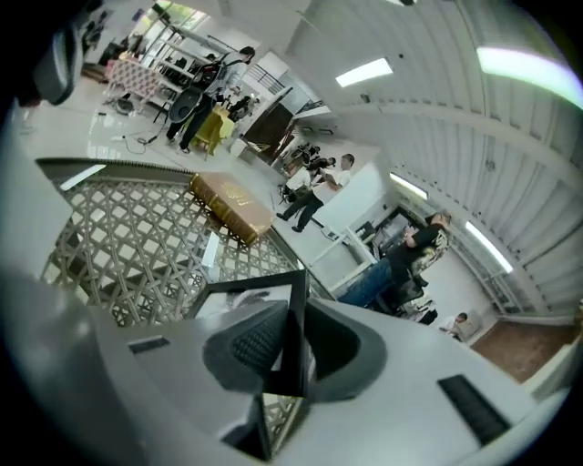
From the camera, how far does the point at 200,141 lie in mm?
1899

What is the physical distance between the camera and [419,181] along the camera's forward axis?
2676 millimetres

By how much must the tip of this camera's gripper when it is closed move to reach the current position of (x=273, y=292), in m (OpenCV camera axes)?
(-0.016, 0.009, 0.028)

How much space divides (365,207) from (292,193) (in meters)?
2.658

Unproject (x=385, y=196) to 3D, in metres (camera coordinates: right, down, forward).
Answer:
(3.026, -1.218, 4.114)

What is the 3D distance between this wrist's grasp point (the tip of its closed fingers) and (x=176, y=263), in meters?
0.199

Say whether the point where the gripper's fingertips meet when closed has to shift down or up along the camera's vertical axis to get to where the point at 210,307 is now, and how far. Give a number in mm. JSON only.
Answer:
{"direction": "down", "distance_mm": 38}

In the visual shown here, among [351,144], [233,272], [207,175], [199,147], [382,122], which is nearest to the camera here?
[233,272]

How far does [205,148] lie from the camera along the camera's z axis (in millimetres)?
2061

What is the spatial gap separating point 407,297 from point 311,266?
1482 millimetres

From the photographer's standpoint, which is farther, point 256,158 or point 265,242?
point 256,158

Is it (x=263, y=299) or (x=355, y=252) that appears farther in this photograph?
(x=355, y=252)

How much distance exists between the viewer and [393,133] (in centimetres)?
223.6

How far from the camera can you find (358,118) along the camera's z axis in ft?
9.144

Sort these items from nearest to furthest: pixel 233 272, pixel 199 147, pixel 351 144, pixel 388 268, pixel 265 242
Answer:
pixel 233 272 → pixel 265 242 → pixel 388 268 → pixel 199 147 → pixel 351 144

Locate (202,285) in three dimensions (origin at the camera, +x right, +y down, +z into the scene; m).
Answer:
(-0.151, 0.086, 0.191)

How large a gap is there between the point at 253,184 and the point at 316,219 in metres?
2.105

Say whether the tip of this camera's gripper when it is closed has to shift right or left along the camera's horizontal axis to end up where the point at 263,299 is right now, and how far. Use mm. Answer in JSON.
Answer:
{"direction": "left", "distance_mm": 26}

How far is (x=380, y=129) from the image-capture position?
2.508 meters

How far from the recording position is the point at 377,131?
265.2 cm

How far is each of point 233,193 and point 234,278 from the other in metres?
0.219

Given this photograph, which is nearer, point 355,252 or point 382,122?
point 382,122

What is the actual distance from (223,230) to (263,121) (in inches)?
245.04

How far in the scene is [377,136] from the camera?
2.812 metres

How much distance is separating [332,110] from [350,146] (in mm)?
1290

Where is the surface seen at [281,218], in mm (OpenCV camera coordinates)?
(-266, -236, 2432)

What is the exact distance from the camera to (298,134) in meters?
5.168
